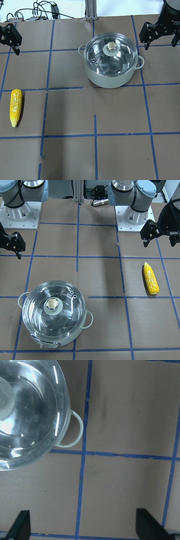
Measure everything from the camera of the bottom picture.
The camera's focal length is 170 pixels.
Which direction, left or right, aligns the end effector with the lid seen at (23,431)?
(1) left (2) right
1
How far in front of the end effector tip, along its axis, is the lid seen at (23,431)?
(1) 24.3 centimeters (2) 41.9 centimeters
1
